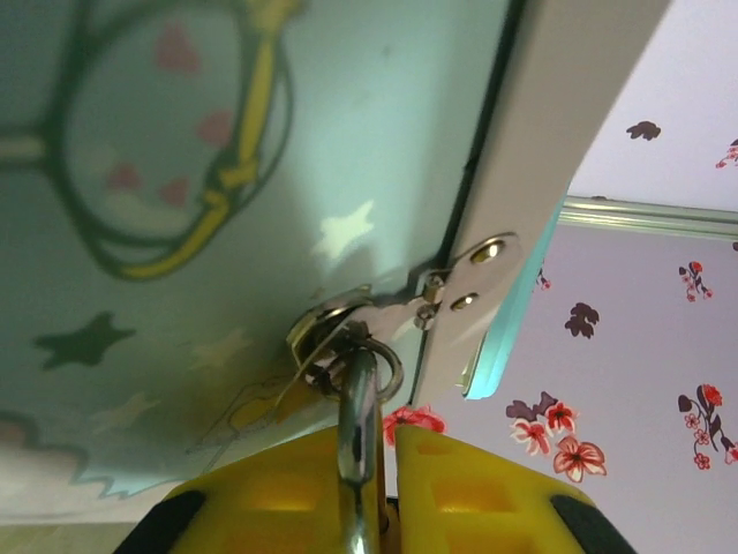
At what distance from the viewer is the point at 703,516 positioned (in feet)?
1.892

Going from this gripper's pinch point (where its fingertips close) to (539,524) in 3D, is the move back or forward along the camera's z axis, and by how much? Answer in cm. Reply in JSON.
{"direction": "back", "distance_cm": 4.0}

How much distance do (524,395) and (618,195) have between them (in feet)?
1.162

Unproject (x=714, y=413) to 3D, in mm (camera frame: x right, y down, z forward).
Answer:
(482, 191, 626)

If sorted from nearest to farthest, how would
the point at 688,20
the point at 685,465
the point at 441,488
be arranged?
1. the point at 441,488
2. the point at 688,20
3. the point at 685,465

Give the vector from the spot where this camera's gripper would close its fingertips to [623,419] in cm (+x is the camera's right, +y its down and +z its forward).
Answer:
(35.3, 16.9, 53.0)

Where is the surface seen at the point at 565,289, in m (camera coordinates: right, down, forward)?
(0.307, 0.019, 0.704)

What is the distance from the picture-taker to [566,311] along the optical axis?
69.1cm

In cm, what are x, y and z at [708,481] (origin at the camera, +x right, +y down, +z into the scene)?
(44.8, 27.1, 59.3)

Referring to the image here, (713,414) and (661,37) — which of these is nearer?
(661,37)

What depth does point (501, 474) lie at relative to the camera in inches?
2.66

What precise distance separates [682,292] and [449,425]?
1.384 ft

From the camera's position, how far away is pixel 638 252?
724 millimetres

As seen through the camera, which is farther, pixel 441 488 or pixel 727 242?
pixel 727 242

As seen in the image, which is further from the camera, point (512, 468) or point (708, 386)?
point (708, 386)

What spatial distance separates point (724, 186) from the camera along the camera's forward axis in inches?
26.18

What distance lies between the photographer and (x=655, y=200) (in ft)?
2.346

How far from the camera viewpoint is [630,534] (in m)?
0.569

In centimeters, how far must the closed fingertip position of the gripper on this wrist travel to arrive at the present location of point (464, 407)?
57.8

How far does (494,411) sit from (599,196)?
1.260ft

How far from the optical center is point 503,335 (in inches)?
9.75

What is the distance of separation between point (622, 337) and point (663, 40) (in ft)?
1.304

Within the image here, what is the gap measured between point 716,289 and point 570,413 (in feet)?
1.044

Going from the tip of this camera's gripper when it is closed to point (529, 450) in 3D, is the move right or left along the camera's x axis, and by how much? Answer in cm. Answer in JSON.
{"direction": "right", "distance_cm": 21.7}

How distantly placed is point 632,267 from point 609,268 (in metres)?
0.037

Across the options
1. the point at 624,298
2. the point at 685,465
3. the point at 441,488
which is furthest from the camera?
the point at 624,298

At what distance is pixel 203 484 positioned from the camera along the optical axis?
0.065m
